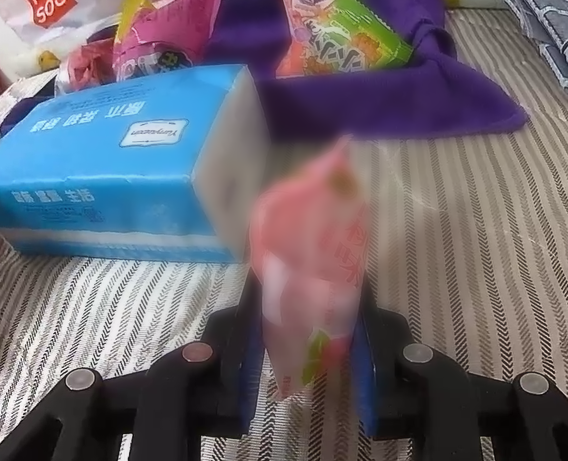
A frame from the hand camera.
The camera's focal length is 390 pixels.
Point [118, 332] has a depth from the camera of 15.2 centimetres.
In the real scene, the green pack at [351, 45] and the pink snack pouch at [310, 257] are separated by 13.2 centimetres, point to point.
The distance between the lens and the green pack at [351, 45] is 17.9 centimetres.
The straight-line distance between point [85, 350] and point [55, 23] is 47.6 centimetres.
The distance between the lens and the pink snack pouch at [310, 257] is 9.9 centimetres.
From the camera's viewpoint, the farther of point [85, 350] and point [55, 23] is point [55, 23].
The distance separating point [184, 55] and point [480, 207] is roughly 21.0 centimetres.
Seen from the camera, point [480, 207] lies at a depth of 15.8 centimetres.
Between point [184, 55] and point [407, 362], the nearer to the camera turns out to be point [407, 362].
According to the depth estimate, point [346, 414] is 11.6 centimetres from the camera.
